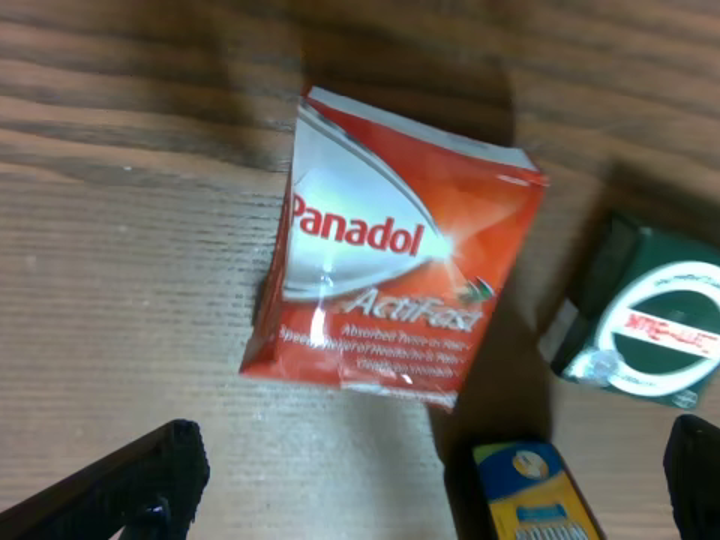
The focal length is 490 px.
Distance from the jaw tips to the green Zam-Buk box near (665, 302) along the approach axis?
0.076 meters along the approach axis.

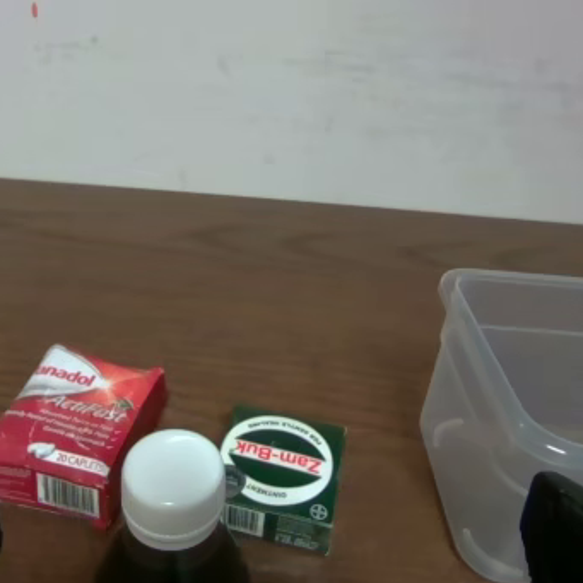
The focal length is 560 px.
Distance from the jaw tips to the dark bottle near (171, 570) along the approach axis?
0.043 meters along the approach axis.

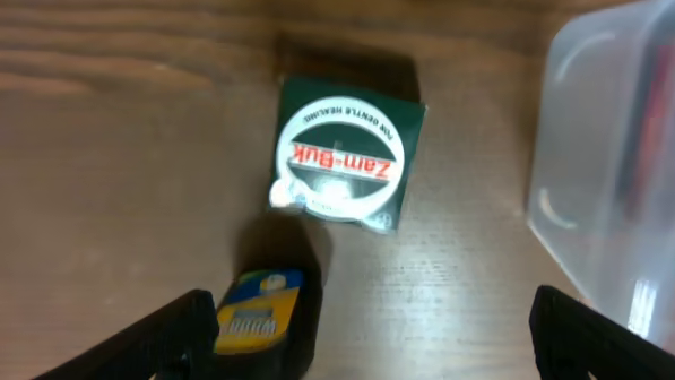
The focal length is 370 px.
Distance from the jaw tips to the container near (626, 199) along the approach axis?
0.100 meters along the approach axis.

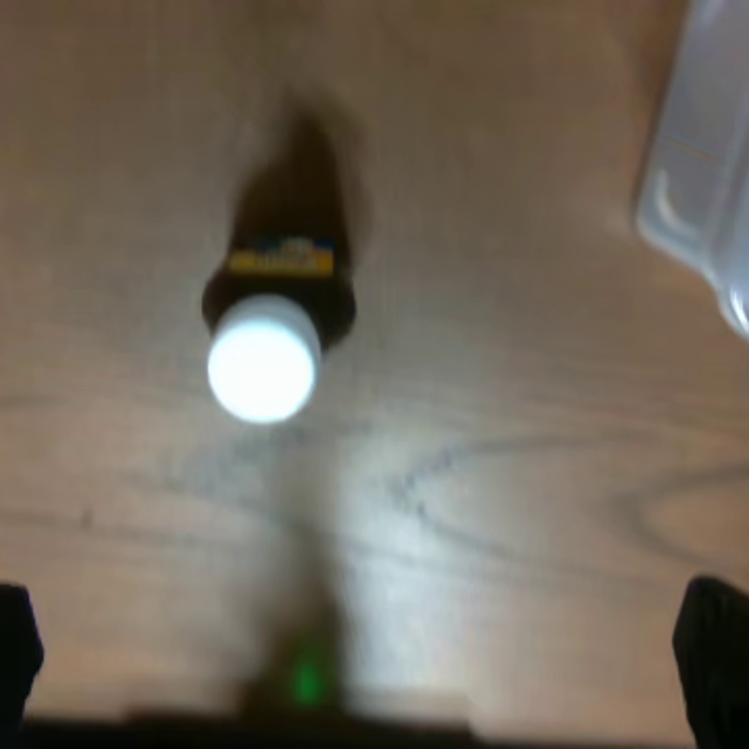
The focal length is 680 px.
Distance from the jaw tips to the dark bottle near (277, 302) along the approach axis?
0.104 meters along the approach axis.

